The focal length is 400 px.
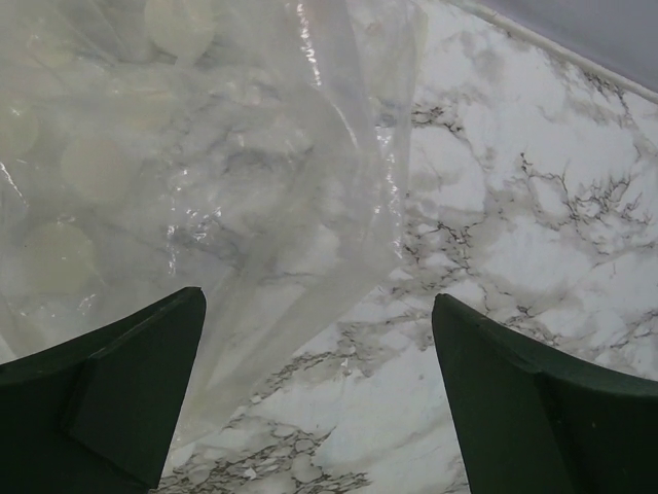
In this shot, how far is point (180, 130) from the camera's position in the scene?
19.7 cm

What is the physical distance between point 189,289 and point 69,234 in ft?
0.272

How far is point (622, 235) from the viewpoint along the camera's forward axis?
0.375 m

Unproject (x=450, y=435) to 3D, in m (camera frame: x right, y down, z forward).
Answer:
(0.093, 0.143, 0.312)

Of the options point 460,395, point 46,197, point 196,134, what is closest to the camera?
point 460,395

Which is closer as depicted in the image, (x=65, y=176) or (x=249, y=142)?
(x=65, y=176)

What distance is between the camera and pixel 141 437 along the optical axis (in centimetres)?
10.1

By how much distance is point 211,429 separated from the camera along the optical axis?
225 millimetres

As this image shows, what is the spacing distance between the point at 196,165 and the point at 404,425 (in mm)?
225

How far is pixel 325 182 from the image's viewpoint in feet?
0.770

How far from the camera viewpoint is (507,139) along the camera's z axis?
0.293 meters

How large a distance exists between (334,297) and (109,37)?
17.5 centimetres

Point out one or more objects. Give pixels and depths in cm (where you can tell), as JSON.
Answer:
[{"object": "crinkly transparent zip-top bag", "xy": [206, 175]}, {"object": "marble table", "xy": [535, 206], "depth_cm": 31.6}]

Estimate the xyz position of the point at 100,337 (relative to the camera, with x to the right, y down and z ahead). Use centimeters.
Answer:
(-5.5, 2.0, 9.5)

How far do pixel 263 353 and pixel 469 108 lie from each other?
21.0 cm

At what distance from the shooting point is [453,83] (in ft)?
0.870

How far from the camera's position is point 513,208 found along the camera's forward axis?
0.306 m

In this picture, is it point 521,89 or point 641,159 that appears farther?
point 641,159
